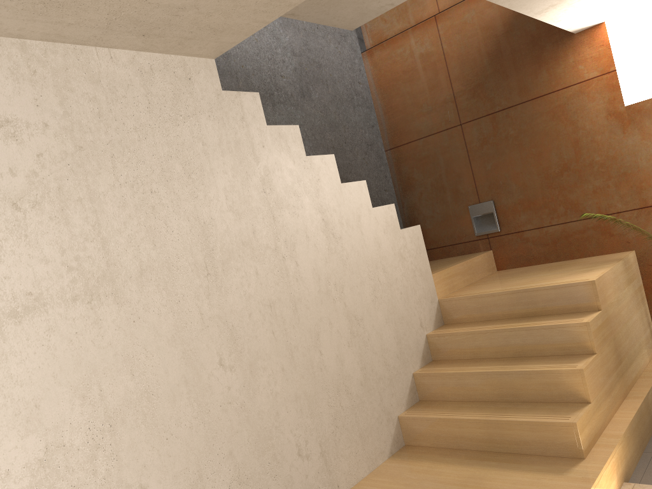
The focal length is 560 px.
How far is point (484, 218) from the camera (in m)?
4.673
